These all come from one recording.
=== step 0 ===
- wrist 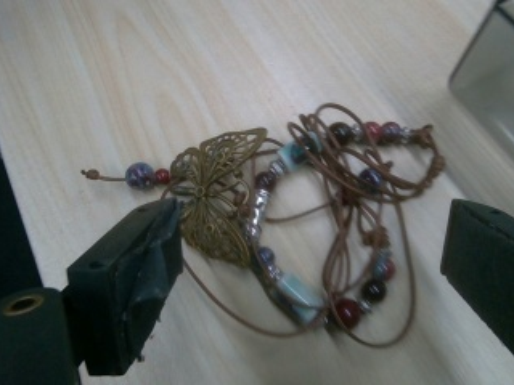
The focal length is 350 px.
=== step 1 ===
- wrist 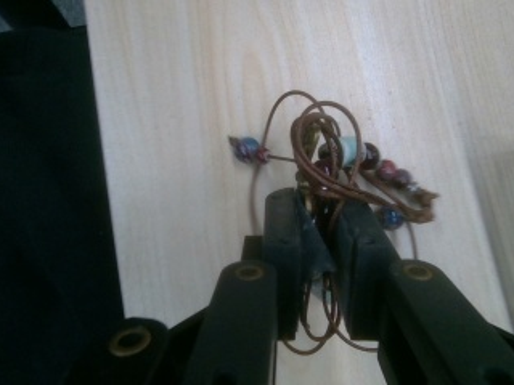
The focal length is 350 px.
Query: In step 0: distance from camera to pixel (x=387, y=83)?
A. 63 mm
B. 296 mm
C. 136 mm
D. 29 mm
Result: C.
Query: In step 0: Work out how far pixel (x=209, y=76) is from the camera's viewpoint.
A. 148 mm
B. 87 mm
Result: A.
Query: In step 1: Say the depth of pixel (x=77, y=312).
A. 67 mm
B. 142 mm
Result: B.
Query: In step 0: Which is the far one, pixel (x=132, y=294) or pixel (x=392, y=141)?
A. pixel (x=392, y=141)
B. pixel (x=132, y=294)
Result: A.
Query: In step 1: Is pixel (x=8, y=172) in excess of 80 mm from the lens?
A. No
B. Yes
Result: B.
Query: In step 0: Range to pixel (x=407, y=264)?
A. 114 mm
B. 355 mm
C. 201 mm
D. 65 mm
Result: A.
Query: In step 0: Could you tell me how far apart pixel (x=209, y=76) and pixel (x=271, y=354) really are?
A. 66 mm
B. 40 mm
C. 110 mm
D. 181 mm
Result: C.
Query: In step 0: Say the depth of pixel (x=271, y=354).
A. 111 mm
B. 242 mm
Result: A.
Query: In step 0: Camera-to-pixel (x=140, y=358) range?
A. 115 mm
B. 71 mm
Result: A.
